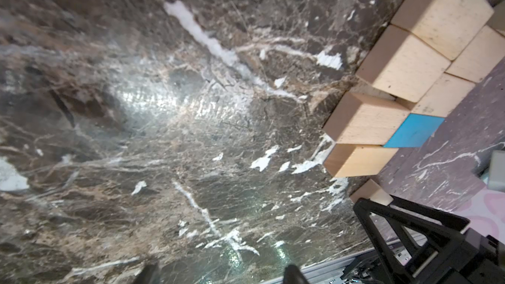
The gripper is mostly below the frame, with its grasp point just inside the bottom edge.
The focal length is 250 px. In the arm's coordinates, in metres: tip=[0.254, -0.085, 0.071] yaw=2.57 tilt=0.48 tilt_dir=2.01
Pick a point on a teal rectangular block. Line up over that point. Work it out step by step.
Teal rectangular block: at (419, 125)
Spot straight below the gripper: (176, 164)
Error right in the picture ≈ 0.187 m
Error up in the picture ≈ -0.021 m, ignoring height (the point only appears above the landing spot because of the viewpoint)
Picture right, in the arm's axes = (cos(yaw), sin(yaw)) = (cos(2.57), sin(2.57)) = (-0.841, 0.541)
Picture up, in the arm's axes = (-sin(yaw), cos(yaw)) = (-0.541, -0.841)
Move = error right × picture right + error up × picture up = 0.187 × (-0.841, 0.541) + (-0.021) × (-0.541, -0.841) = (-0.146, 0.119) m
Goal = tip + move = (0.254, -0.085) + (-0.146, 0.119) = (0.108, 0.034) m
Length of the move = √((-0.146)² + 0.119²) = 0.188 m
Lined up before the move (within 0.02 m)? 0.188 ≥ 0.02, so no
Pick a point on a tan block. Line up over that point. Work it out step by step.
Tan block: at (444, 10)
Spot straight below the gripper: (176, 164)
Error right in the picture ≈ 0.142 m
Error up in the picture ≈ 0.063 m
Picture right, in the arm's axes = (cos(yaw), sin(yaw)) = (cos(2.57), sin(2.57)) = (-0.841, 0.541)
Picture up, in the arm's axes = (-sin(yaw), cos(yaw)) = (-0.541, -0.841)
Move = error right × picture right + error up × picture up = 0.142 × (-0.841, 0.541) + 0.063 × (-0.541, -0.841) = (-0.154, 0.024) m
Goal = tip + move = (0.254, -0.085) + (-0.154, 0.024) = (0.100, -0.061) m
Length of the move = √((-0.154)² + 0.024²) = 0.156 m
Lined up before the move (within 0.02 m)? 0.156 ≥ 0.02, so no
